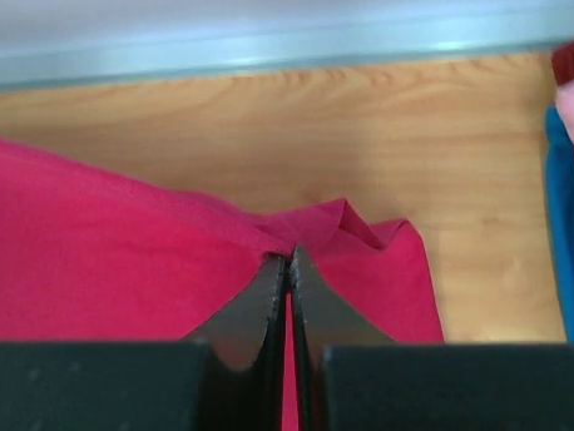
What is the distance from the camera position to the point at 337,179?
0.30 m

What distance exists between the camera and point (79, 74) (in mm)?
346

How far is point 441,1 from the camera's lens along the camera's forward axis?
28.3 cm

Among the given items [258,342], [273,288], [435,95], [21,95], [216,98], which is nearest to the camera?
[258,342]

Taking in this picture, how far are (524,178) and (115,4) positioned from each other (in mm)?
264

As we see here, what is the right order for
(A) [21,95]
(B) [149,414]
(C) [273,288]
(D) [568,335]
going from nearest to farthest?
(B) [149,414]
(C) [273,288]
(D) [568,335]
(A) [21,95]

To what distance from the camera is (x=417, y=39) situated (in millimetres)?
298

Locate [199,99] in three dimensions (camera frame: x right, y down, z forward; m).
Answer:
(-0.059, -0.078, 0.325)

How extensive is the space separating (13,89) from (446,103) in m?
0.31

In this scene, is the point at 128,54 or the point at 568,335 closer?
the point at 568,335

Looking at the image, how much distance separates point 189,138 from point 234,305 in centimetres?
23.6

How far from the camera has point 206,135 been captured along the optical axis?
32.0cm

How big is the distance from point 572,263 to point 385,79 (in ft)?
0.49

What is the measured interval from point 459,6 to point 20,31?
11.33 inches

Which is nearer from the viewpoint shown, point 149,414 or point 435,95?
point 149,414

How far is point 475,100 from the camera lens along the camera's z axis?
28.7 cm

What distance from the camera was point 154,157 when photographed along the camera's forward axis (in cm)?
32.5

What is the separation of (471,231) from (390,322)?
72mm

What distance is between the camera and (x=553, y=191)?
264 mm

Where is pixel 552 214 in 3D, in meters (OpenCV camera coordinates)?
(0.146, 0.000, 0.264)

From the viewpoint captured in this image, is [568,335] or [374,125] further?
[374,125]

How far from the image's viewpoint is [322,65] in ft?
1.02

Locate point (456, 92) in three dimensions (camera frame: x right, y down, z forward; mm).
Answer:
(103, -75, 290)
